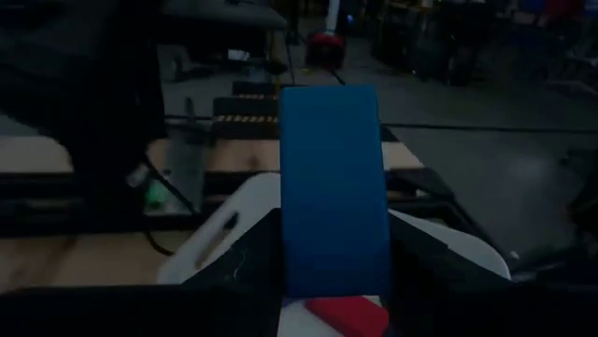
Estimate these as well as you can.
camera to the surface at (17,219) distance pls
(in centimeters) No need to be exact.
About 26 centimeters.
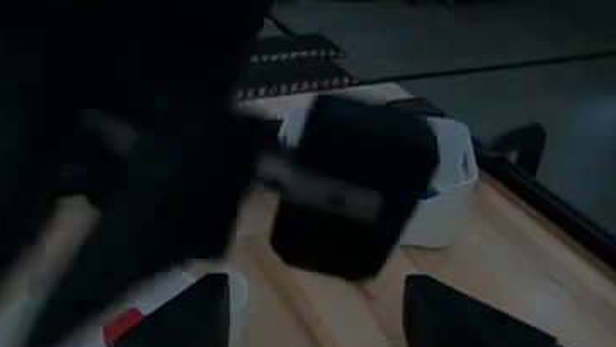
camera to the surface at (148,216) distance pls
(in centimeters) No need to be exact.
About 14 centimeters.
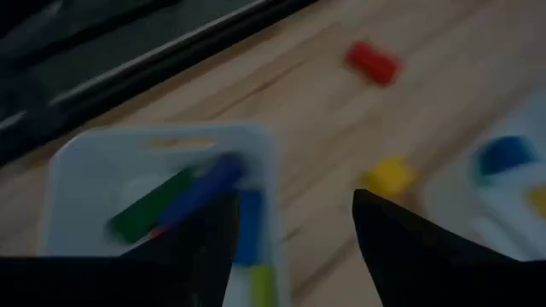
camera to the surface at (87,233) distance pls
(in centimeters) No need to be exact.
About 18 centimeters.
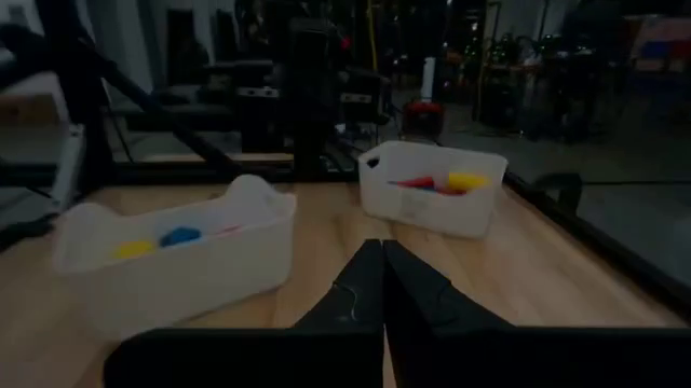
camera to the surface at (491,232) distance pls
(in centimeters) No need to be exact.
About 48 centimeters.
